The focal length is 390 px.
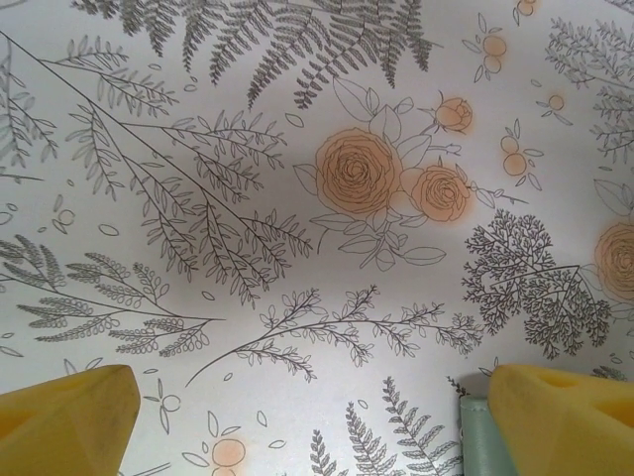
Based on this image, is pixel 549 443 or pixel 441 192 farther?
pixel 441 192

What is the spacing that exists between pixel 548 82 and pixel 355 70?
4.05 inches

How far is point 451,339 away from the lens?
0.17 meters

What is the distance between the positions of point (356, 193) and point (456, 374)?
0.305 feet

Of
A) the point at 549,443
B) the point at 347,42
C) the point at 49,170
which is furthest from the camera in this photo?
the point at 347,42

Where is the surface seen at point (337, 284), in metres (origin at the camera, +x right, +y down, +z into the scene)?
(0.007, 0.020, 0.168)

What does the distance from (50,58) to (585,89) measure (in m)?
0.25

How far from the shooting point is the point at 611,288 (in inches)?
7.54

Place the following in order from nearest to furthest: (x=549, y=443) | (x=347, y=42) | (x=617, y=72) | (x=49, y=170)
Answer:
(x=549, y=443) < (x=49, y=170) < (x=347, y=42) < (x=617, y=72)

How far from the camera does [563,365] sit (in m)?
0.18

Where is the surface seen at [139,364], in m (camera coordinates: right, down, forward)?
(-0.072, 0.050, 0.151)

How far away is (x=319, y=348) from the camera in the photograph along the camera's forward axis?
6.45 inches

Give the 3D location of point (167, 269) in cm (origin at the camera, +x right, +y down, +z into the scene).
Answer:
(-6.2, 1.2, 15.7)

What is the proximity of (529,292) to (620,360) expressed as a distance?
0.195 ft

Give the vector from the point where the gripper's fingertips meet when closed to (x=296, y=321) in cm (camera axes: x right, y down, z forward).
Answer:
(-1.2, 0.1, 7.0)

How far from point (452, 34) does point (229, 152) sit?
0.410ft

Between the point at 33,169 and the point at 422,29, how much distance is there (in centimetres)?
18.3

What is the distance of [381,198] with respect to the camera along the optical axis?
17.5 centimetres

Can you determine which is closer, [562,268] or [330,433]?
[330,433]

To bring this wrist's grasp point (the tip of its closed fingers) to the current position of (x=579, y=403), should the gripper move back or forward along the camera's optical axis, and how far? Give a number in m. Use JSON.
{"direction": "back", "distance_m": 0.023}

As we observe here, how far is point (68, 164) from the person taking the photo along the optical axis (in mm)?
154

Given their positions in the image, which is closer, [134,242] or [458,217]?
[134,242]

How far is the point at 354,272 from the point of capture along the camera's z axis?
0.17 metres

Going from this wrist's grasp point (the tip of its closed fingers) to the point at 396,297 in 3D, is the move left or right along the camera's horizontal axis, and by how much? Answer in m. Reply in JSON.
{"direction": "right", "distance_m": 0.032}

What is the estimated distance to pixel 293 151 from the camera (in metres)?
0.17

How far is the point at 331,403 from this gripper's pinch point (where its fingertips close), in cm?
7.7

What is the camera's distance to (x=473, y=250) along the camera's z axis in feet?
0.59
